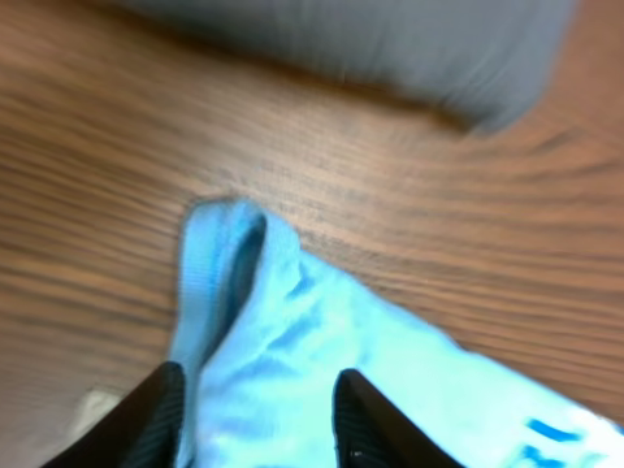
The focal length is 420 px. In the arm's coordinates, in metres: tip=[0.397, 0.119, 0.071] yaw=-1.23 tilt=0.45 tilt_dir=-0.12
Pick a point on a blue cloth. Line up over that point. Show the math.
Blue cloth: pixel (282, 324)
Spot straight below the gripper: (224, 317)
Error right in the picture ≈ 0.022 m
Error up in the picture ≈ -0.003 m
Picture right, in the arm's axes = (cos(yaw), sin(yaw)) = (cos(-1.23), sin(-1.23)) = (0.334, -0.942)
Picture up, in the arm's axes = (-sin(yaw), cos(yaw)) = (0.942, 0.334)
Move = error right × picture right + error up × picture up = 0.022 × (0.334, -0.942) + (-0.003) × (0.942, 0.334) = (0.005, -0.022) m
Target = tip + move = (0.397, 0.119) + (0.005, -0.022) = (0.402, 0.097) m
Length of the move = √(0.005² + (-0.022)²) = 0.023 m
Already lined up (within 0.02 m)? 0.023 ≥ 0.02, so no
